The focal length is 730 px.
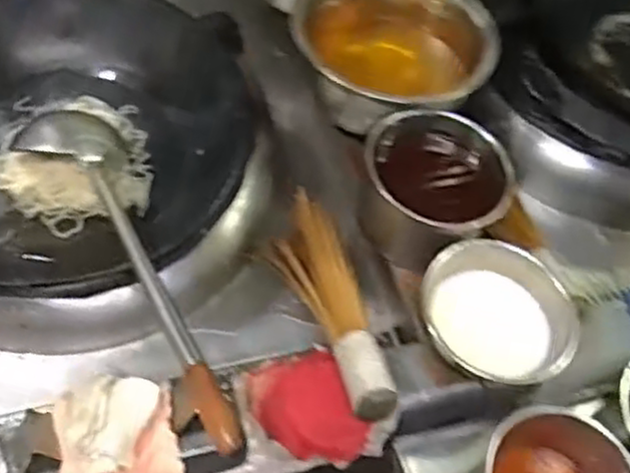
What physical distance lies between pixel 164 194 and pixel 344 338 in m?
0.291

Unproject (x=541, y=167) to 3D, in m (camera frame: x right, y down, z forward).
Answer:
(0.354, -0.107, 1.165)

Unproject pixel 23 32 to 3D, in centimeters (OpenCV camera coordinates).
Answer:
(-36.7, -25.7, 90.7)

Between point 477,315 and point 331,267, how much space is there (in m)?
0.171

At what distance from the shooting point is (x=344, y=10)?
3.324ft

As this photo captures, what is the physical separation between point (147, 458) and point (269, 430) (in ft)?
0.429

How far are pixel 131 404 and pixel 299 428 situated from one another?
0.584 feet

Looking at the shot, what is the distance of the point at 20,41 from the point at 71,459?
52.5cm

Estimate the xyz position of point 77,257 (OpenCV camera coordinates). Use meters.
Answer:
(-0.268, 0.023, 0.817)

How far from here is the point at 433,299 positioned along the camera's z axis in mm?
822

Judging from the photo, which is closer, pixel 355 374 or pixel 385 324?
pixel 355 374

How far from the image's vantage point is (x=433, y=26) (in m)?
0.976

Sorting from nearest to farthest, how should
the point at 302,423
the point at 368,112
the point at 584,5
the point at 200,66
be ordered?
the point at 302,423 < the point at 200,66 < the point at 368,112 < the point at 584,5

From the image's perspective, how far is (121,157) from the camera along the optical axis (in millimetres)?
915

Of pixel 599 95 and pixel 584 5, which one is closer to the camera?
pixel 599 95

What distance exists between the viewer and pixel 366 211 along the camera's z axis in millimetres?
942

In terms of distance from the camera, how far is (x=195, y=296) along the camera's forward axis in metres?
0.882

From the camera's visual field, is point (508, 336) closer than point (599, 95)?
Yes

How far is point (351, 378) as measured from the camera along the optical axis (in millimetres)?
781

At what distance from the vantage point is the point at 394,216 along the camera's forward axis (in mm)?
910

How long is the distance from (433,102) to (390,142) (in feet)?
0.324

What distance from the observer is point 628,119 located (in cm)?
101.5

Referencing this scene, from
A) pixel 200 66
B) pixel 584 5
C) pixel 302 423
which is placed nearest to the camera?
pixel 302 423
